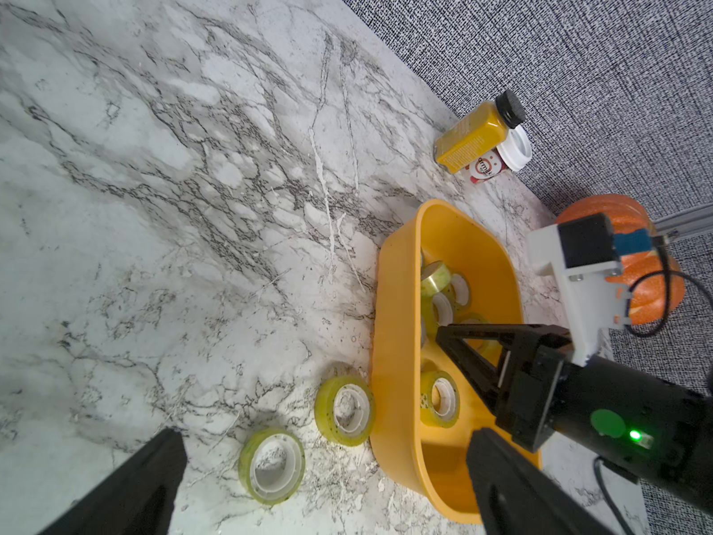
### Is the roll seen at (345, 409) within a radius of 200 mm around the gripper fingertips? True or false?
True.

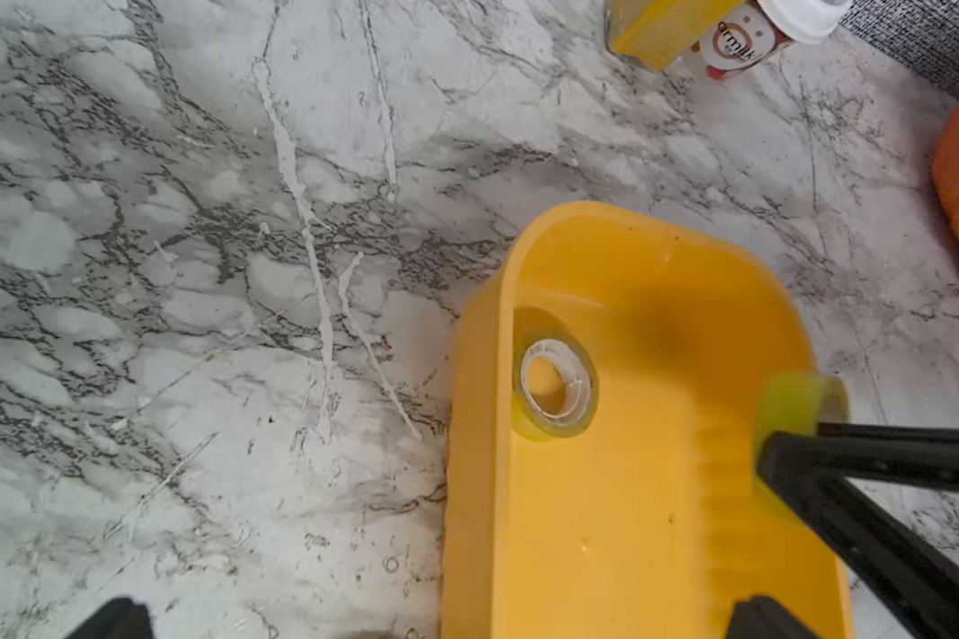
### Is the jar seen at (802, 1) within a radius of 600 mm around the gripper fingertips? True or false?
True.

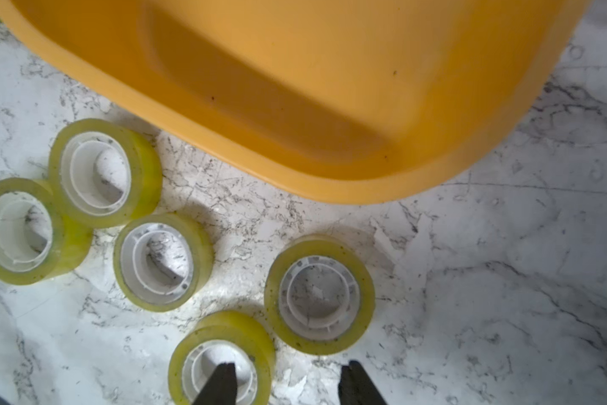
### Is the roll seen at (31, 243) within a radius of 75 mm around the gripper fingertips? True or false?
False.

